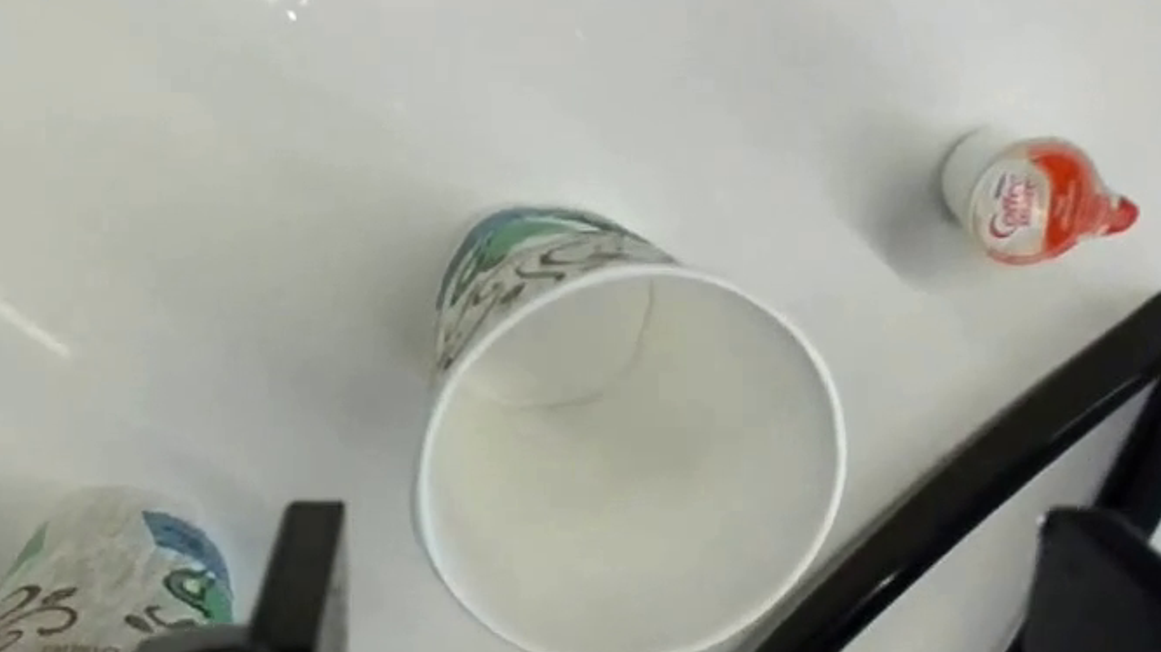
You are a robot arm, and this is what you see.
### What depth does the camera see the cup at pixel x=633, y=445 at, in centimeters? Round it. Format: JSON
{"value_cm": 34}

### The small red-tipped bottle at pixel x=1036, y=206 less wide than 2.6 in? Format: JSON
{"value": true}

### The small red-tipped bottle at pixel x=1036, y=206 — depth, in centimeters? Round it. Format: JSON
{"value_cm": 33}

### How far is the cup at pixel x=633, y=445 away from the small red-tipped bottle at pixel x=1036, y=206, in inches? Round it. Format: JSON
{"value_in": 5}

